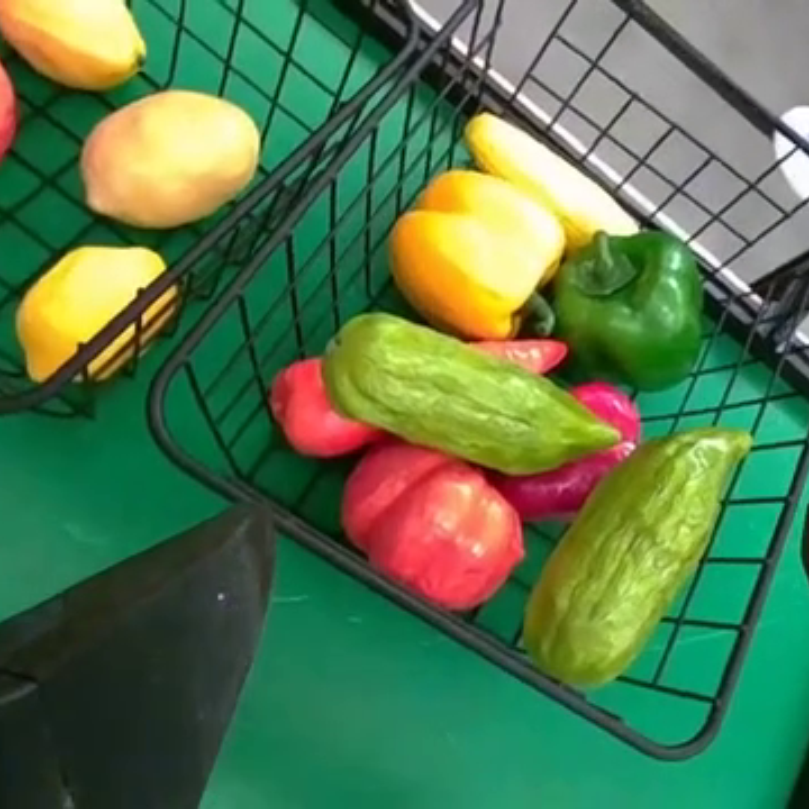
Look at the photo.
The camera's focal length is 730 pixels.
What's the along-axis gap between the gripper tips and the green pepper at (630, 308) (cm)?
24.8

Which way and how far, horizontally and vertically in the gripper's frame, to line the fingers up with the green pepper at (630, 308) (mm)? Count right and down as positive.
(+63, +23)

